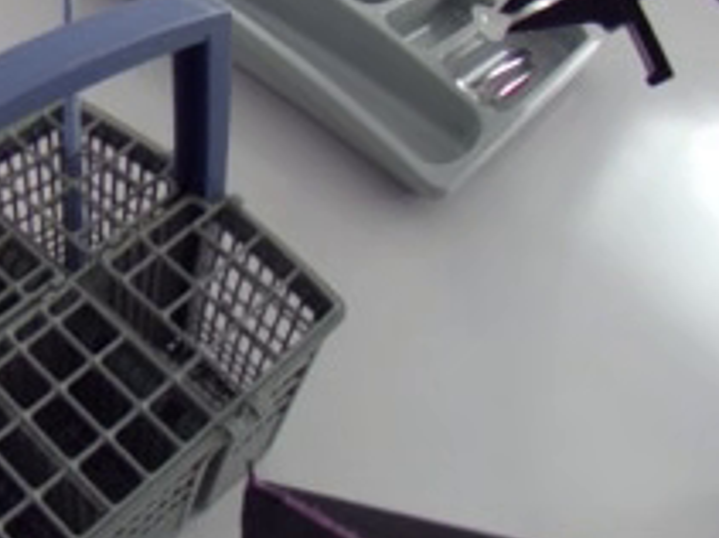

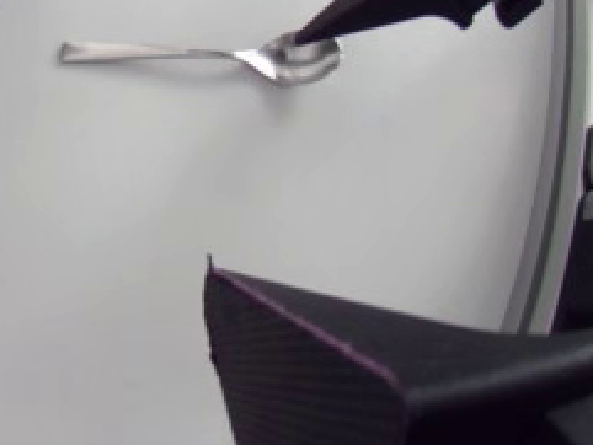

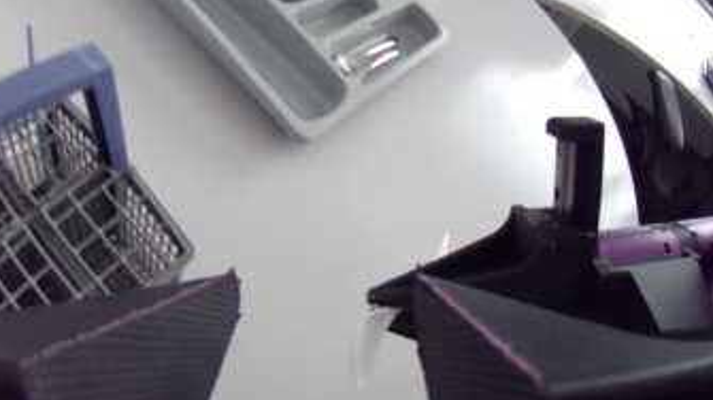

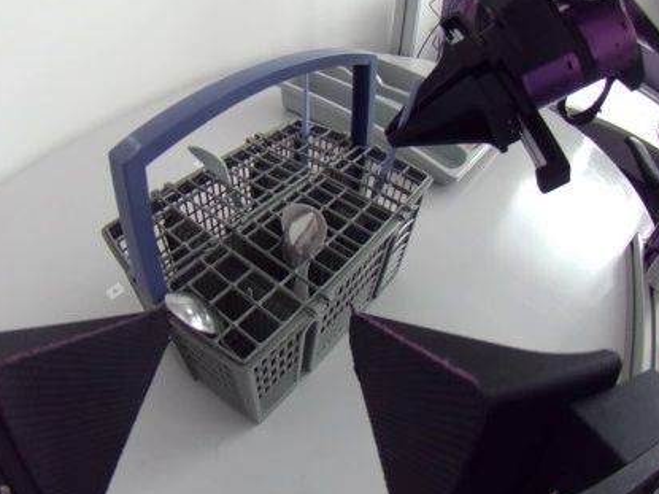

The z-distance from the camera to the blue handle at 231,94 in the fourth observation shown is sixteen centimetres.
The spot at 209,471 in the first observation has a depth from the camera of twenty-nine centimetres.
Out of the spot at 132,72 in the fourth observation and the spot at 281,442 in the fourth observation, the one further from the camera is the spot at 132,72 in the fourth observation.
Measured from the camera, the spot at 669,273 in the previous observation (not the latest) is seventeen centimetres away.
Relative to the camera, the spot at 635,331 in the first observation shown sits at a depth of forty-seven centimetres.
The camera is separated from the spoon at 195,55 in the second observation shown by twenty-five centimetres.
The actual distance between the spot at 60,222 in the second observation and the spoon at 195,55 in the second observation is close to ten centimetres.
